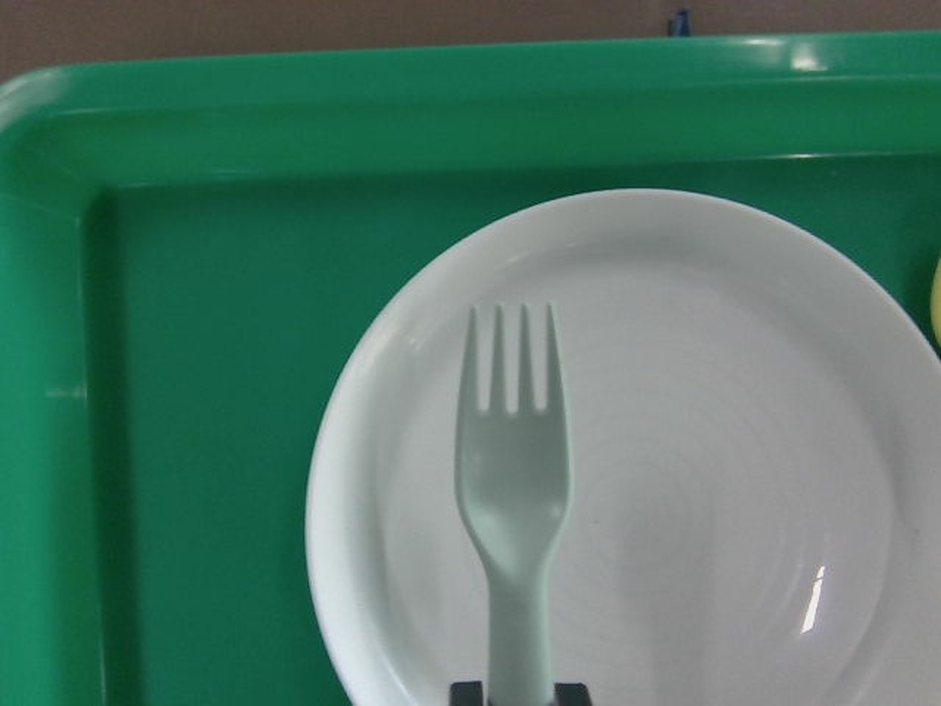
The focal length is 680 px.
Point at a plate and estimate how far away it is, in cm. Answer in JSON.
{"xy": [706, 443], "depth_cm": 20.0}
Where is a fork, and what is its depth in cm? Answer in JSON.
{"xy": [513, 487], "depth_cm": 18.3}
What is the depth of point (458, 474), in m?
0.186
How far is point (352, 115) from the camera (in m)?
0.182
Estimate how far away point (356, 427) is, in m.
0.192
